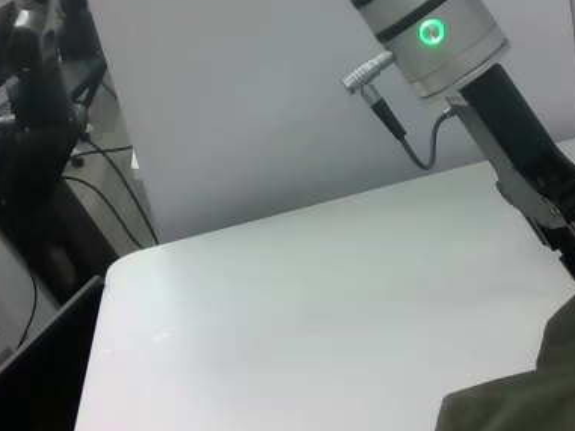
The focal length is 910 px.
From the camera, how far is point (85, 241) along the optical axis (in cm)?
168.3

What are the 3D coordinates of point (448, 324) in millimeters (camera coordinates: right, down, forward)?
(97, 66, 556)

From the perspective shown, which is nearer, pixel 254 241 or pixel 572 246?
pixel 572 246

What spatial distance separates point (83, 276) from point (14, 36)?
0.479m

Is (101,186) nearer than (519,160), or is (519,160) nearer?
(519,160)

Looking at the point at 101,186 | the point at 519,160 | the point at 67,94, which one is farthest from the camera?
the point at 101,186

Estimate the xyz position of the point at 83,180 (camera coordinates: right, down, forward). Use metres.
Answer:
(-0.398, -0.069, 1.781)

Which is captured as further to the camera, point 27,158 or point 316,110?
point 27,158

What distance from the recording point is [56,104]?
57.12 inches

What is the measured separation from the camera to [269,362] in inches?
22.32

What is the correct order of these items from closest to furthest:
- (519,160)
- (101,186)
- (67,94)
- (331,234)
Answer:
(519,160)
(331,234)
(67,94)
(101,186)

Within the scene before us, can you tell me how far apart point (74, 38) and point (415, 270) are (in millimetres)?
1444

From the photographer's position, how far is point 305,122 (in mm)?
784

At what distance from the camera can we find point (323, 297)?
626 mm

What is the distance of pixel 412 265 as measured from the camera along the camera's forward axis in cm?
63.7

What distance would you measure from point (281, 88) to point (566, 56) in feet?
0.805

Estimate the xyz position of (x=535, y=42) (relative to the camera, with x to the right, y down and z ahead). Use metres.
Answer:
(0.210, -0.147, 0.776)

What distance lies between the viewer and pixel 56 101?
1.450 m

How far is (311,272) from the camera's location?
665mm

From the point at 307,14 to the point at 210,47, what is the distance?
0.277 feet

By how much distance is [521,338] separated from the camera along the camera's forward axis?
20.70 inches

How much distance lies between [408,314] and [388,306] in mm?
19
